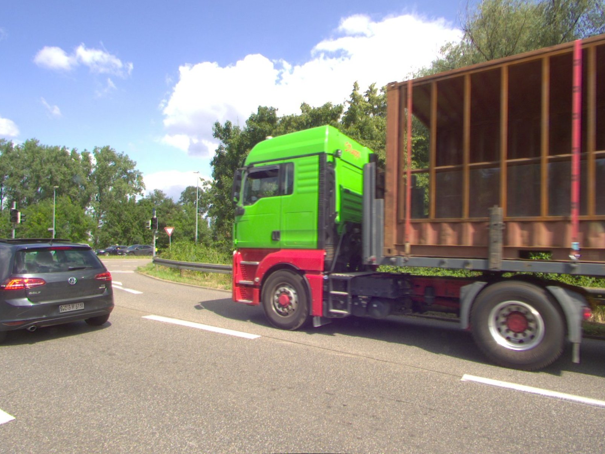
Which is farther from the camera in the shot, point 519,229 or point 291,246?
point 291,246

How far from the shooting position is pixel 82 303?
18.7 ft

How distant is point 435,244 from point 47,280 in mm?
5605

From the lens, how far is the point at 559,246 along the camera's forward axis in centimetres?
441

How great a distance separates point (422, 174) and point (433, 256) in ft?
3.87

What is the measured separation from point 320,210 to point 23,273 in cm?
441

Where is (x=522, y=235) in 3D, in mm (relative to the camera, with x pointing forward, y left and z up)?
(4612, -2762, -96)

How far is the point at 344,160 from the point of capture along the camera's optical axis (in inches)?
261

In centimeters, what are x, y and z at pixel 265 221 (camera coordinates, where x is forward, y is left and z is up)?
(694, 69, 10)

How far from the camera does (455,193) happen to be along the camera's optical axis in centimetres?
740

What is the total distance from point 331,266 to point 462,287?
207 centimetres

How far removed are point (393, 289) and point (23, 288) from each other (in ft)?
17.4

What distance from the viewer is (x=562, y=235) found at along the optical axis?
440cm

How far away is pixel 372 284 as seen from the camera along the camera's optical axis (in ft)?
19.2

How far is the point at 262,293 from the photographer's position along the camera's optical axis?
22.5 ft

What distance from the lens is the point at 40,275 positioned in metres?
5.39

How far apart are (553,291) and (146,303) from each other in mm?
8390

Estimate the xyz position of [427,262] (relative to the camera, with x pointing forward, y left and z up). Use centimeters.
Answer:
(520, -177, -48)

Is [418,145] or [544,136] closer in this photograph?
[418,145]

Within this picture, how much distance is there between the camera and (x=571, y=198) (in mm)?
6328

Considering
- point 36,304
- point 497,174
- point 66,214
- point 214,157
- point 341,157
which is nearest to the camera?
point 36,304

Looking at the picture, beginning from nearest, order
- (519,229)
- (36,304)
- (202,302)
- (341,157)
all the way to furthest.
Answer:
(519,229) → (36,304) → (341,157) → (202,302)

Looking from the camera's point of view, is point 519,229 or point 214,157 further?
point 214,157
